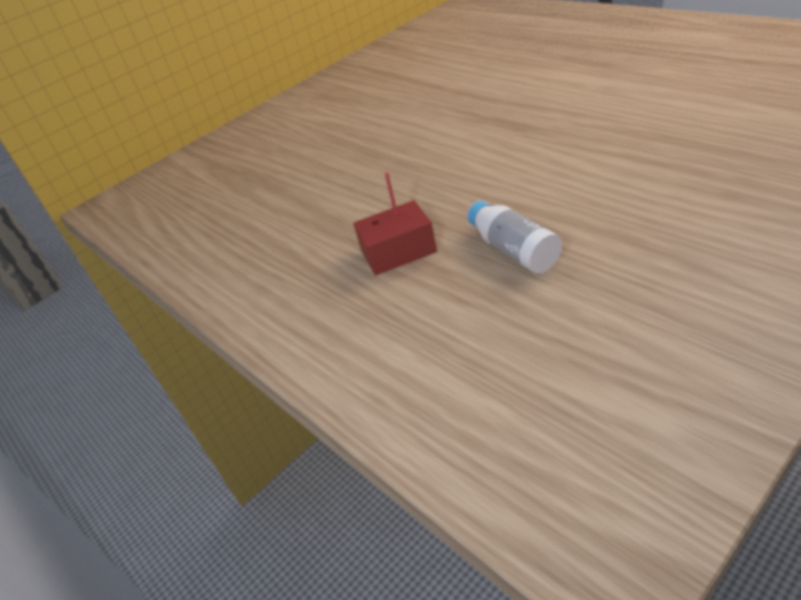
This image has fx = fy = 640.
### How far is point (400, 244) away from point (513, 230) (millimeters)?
126

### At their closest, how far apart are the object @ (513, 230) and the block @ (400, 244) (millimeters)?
45

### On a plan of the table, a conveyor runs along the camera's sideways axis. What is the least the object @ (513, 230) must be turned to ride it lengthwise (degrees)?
56

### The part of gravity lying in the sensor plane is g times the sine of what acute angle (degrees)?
49

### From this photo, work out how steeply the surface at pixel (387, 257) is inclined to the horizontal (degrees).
90

